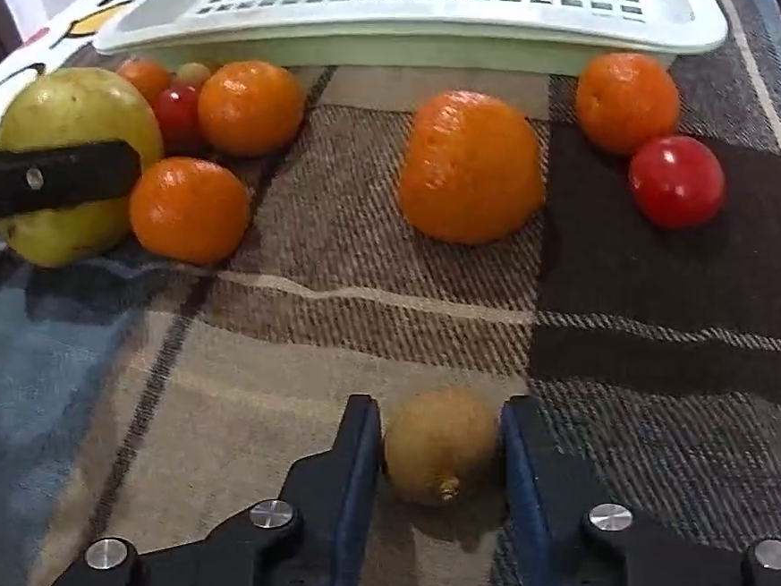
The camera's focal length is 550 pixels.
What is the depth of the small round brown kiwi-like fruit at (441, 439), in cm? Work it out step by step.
Actual size ~ 2.4 cm
Endpoints: (441, 390), (441, 505)
Size in the image = 505 - 390 = 115 px
Depth = focal length * actual size / size in the image = 550 * 2.4 / 115 = 11.5 cm
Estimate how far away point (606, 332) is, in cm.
14.4
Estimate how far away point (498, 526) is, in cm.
11.4
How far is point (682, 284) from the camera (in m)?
0.152
